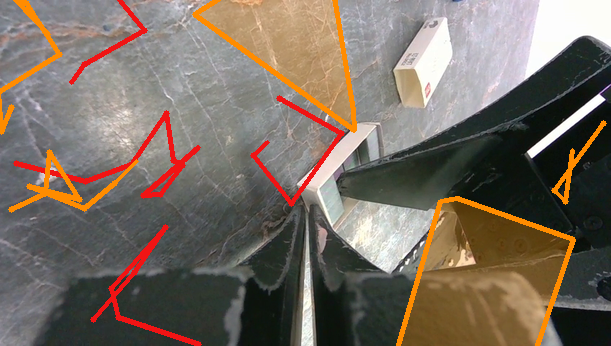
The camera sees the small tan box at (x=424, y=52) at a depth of 19.0 cm.
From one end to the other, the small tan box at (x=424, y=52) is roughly 6.2 cm.
